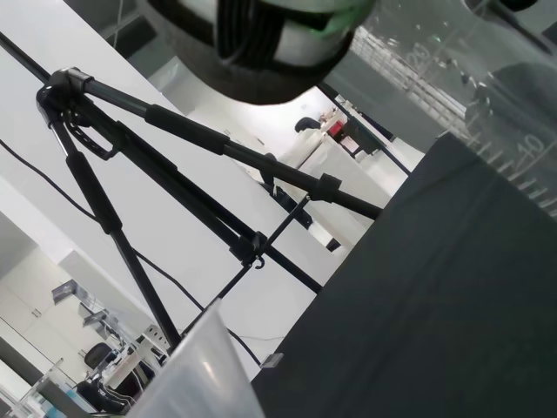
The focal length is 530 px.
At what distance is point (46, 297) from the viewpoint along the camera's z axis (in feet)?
21.677

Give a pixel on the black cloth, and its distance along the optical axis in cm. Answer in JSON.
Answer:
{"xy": [435, 305], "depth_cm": 37.7}

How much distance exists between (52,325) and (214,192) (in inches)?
192.64

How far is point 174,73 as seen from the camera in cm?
892.0

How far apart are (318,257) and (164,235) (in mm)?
893

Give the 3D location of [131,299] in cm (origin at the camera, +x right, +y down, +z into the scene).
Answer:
(-65.3, 39.1, 233.8)

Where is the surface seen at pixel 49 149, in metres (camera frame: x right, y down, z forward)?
(-0.914, -0.240, 2.115)

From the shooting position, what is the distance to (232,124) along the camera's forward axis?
8929 mm

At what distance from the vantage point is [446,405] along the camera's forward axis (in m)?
0.277

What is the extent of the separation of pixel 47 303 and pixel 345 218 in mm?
5001

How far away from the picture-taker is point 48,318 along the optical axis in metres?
6.538

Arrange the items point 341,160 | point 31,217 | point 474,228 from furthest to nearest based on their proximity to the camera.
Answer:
point 341,160 → point 31,217 → point 474,228

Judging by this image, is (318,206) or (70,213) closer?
(70,213)

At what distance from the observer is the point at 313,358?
493 mm

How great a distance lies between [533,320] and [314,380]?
221 millimetres

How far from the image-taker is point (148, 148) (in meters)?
0.889

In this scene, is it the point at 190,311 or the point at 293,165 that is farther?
the point at 293,165

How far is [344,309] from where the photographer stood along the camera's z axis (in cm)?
53.0

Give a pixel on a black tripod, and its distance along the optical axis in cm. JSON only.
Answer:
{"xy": [175, 174], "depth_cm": 92.1}
